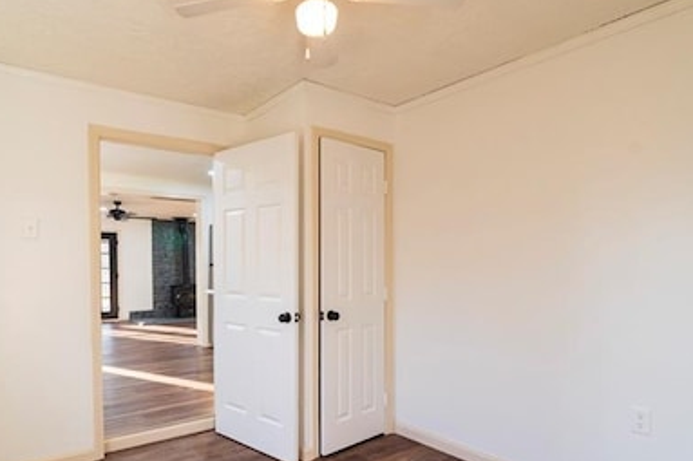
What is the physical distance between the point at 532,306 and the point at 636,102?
108cm

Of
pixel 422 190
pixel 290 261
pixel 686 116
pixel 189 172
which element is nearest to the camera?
pixel 686 116

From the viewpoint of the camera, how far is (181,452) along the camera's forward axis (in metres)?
2.61

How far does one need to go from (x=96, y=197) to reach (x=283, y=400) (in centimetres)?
171

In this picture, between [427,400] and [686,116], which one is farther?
[427,400]

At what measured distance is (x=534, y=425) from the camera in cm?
246

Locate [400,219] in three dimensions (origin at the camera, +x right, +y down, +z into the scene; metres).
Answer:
(0.35, -0.05, 3.21)

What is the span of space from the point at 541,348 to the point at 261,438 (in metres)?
1.75

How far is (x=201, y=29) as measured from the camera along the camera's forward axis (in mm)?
2142

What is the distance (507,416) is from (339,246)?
1.41 meters

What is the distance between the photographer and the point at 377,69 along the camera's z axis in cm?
269

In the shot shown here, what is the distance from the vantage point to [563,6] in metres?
2.18

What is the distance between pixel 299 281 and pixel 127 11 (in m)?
1.62

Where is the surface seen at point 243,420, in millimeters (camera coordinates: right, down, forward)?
(-716, 1303, 2810)

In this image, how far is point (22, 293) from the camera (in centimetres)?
228

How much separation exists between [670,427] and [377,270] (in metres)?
1.72

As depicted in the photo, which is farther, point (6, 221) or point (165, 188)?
point (165, 188)

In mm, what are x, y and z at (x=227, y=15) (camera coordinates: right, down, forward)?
(-559, -957, 2048)

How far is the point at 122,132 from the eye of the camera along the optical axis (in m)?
2.74

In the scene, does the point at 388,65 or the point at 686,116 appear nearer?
the point at 686,116

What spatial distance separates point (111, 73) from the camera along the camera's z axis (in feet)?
8.23

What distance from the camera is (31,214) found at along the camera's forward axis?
2352 mm

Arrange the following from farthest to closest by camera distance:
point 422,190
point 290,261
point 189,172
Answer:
point 189,172, point 422,190, point 290,261
